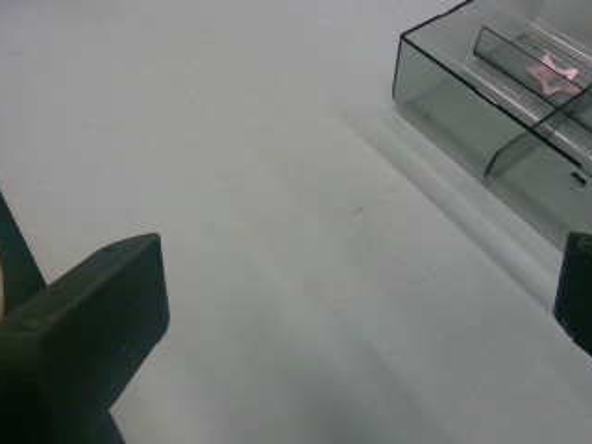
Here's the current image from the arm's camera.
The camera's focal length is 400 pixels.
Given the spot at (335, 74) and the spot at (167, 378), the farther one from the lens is the spot at (335, 74).
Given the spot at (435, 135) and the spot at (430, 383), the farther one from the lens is the spot at (435, 135).
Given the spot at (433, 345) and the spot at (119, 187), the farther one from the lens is the spot at (119, 187).
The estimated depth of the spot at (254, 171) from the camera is 19.2 cm.
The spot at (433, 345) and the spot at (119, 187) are 15.4 cm apart.
